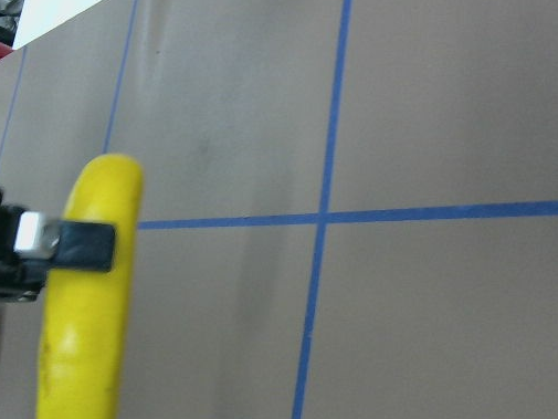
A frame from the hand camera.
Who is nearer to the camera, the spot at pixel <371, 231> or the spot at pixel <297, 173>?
I'd say the spot at pixel <371, 231>.

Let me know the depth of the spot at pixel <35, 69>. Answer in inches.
It's about 36.8 in away.

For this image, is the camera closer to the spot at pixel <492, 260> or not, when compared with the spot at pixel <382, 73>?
yes

